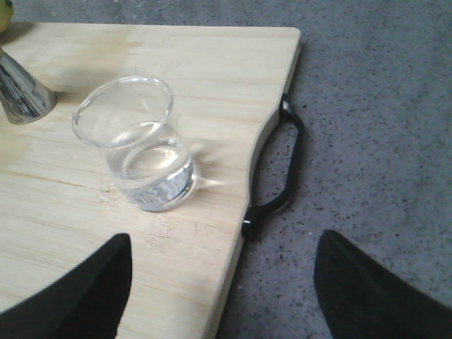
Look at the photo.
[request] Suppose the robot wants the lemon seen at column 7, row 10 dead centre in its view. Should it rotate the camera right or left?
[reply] left
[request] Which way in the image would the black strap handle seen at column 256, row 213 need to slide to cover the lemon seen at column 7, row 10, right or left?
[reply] left
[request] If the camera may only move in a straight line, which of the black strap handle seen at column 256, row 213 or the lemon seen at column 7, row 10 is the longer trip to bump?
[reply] the lemon
